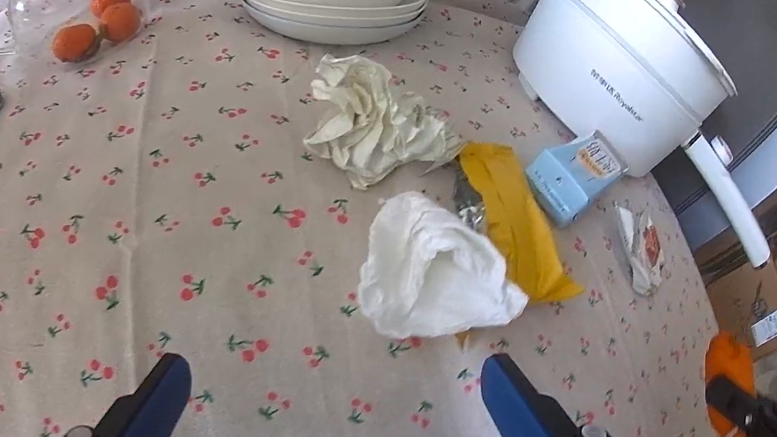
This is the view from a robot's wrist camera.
Give me the width of the white tissue located at [432, 278], please. Report lengths in inches. -> ~2.7 inches
How far is the white pot located at [605, 48] to the white tissue located at [432, 278]? Report lengths in inches. -> ~10.4 inches
Which of these two is further from the camera: the white tissue located at [432, 278], the white pot located at [605, 48]? -> The white pot
